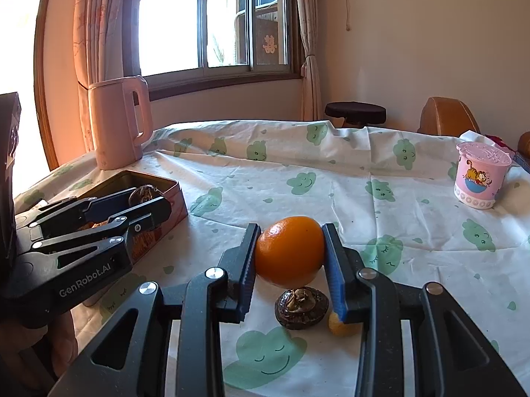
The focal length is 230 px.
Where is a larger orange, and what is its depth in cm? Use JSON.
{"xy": [289, 250], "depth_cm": 9.4}
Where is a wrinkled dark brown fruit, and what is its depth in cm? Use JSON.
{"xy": [299, 309], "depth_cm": 14.1}
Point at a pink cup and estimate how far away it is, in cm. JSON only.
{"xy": [482, 168], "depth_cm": 23.9}
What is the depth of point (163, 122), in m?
1.197
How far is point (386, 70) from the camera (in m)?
2.073
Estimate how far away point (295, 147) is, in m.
0.428
